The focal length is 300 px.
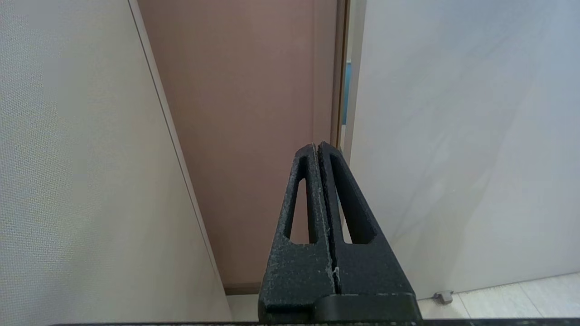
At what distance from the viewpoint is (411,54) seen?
419 mm

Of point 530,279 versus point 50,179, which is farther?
point 530,279

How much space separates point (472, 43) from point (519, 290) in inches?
28.82

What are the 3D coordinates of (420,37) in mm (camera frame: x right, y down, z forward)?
(183, -180, 406)

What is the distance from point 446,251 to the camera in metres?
0.695

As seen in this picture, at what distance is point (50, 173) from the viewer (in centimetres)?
22.0

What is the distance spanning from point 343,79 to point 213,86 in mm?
236

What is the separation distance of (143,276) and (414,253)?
1.921ft

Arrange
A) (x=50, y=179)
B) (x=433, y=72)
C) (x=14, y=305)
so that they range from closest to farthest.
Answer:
1. (x=14, y=305)
2. (x=50, y=179)
3. (x=433, y=72)

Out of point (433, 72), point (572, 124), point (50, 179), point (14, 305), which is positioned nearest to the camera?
point (14, 305)

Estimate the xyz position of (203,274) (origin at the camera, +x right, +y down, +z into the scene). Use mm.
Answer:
(-168, 213, 575)

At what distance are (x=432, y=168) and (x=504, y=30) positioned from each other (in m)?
0.239

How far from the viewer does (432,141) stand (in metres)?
0.508

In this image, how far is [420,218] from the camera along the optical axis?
2.026 ft

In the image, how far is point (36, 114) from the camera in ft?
0.692

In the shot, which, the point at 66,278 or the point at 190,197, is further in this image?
the point at 190,197

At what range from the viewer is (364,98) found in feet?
1.489

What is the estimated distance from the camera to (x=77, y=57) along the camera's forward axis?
257mm

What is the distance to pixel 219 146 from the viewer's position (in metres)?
0.607

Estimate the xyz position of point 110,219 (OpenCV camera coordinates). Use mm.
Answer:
(-177, 53, 289)

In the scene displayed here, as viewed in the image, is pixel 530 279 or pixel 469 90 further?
pixel 530 279

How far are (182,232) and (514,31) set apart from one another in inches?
22.85

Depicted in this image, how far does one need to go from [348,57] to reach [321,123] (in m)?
0.181
